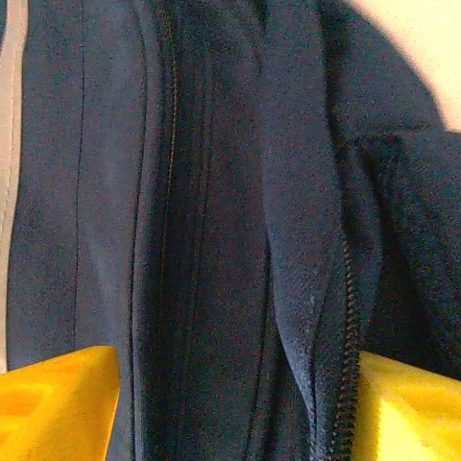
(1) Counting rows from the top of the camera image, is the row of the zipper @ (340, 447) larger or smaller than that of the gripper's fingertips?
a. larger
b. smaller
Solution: a
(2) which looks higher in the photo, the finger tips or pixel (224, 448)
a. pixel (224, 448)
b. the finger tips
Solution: b
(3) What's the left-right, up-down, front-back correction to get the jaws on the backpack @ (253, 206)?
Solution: Right: 1.0 centimeters; up: 1.8 centimeters; forward: 5.9 centimeters.
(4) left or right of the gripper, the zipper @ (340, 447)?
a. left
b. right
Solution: b
